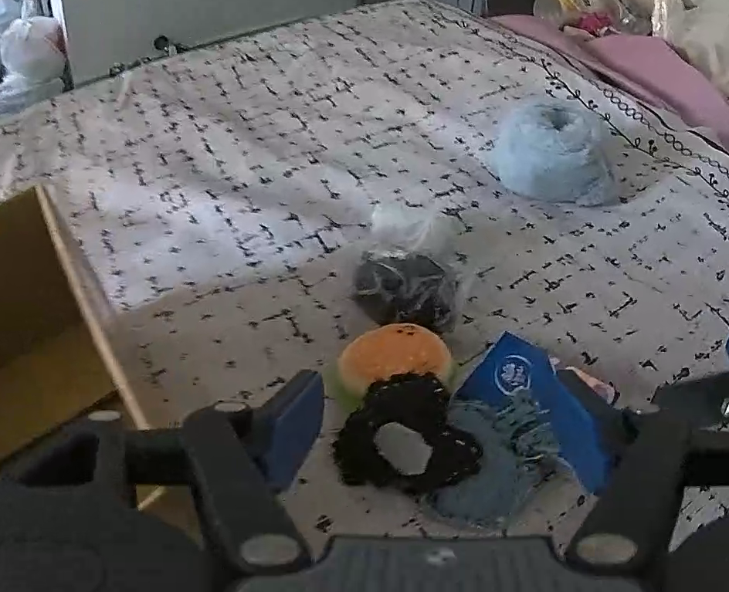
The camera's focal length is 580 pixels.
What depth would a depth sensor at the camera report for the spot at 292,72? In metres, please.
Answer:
Around 0.563 m.
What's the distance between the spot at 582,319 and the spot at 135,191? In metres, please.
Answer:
I'd say 0.346 m.
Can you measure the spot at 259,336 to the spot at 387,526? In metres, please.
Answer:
Around 0.131 m, point to point.
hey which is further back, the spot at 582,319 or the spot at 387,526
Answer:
My answer is the spot at 582,319.
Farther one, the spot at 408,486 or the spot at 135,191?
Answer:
Farther: the spot at 135,191
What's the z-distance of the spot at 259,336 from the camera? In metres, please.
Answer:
Depth: 0.329 m.
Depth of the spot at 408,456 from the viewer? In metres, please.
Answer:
It's 0.251 m away.
